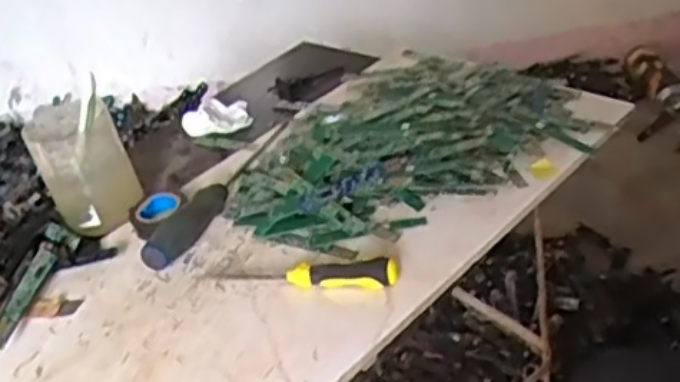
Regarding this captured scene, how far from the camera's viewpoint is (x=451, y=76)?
76.5 centimetres

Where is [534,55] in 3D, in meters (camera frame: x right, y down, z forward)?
(0.336, -0.235, 1.367)

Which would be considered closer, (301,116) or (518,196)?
(518,196)

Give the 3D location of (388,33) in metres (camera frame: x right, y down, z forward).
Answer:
(0.090, -0.289, 1.471)

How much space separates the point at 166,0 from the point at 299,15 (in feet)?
0.793

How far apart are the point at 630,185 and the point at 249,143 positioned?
2.172 ft

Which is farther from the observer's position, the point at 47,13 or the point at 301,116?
the point at 47,13

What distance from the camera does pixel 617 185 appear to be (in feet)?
3.929

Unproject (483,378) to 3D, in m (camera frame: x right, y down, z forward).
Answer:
(0.185, 0.242, 1.020)

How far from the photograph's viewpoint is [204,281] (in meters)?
0.629

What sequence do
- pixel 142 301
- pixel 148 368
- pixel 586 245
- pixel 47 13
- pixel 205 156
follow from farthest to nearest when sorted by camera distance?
1. pixel 47 13
2. pixel 586 245
3. pixel 205 156
4. pixel 142 301
5. pixel 148 368

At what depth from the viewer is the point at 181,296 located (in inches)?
24.54

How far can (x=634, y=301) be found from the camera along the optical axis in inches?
40.19

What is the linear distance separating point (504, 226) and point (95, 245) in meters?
0.352

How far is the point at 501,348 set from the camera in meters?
0.988

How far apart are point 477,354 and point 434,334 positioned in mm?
85

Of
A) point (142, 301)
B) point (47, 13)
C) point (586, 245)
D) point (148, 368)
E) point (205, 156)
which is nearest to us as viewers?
point (148, 368)

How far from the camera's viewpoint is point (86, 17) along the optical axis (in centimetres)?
150.6

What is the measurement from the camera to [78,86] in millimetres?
1550

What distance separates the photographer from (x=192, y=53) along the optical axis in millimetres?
1531

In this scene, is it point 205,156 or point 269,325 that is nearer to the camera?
point 269,325

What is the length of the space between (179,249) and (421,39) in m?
0.893

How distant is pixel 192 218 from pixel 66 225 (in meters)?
0.129
